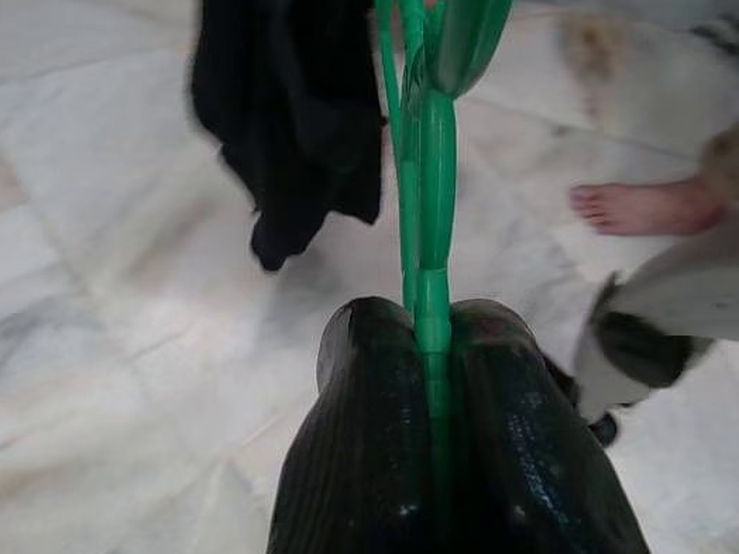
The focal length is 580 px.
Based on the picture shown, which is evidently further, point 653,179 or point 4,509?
point 653,179

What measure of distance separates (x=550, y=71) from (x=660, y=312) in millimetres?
774

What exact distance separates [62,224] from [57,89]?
238mm

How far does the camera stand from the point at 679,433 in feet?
2.802

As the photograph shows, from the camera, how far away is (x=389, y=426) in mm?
63

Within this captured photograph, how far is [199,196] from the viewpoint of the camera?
90.0cm

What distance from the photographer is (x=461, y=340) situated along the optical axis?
74 mm

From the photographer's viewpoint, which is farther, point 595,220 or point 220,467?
point 595,220

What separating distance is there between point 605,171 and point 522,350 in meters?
1.014

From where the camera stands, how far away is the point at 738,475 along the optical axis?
2.764ft

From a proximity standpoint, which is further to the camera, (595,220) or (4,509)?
(595,220)

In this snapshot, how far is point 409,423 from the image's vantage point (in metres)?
0.064

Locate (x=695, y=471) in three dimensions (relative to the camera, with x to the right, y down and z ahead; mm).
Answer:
(491, 293, 838)

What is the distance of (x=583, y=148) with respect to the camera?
99.9cm

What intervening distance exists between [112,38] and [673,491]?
45.02 inches

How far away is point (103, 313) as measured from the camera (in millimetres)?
832

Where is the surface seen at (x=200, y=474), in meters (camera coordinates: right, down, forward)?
(-0.227, 0.267, 0.773)

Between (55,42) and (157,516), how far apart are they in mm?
773

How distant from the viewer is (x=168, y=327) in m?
0.831

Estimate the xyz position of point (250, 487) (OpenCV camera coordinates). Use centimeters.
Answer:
(-16.1, 28.5, 77.4)

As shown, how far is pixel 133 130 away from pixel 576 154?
741mm
